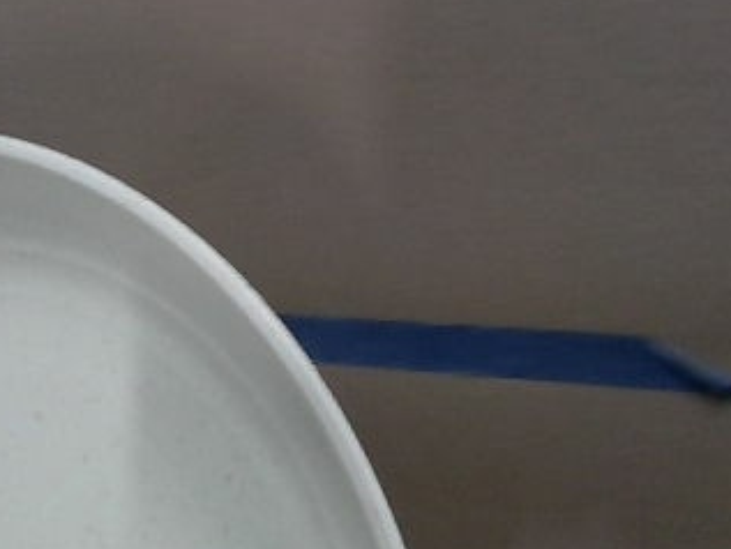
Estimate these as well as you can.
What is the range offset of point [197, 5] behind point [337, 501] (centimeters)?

Around 6.8 centimeters deeper.

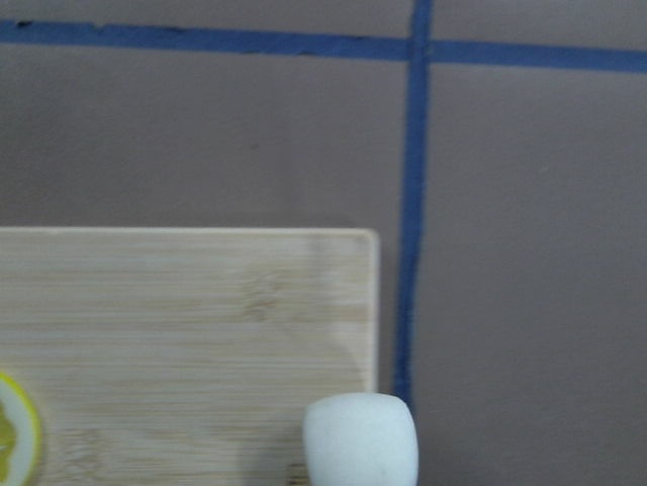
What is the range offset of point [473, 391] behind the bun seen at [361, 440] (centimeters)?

Around 4.2 centimeters deeper.

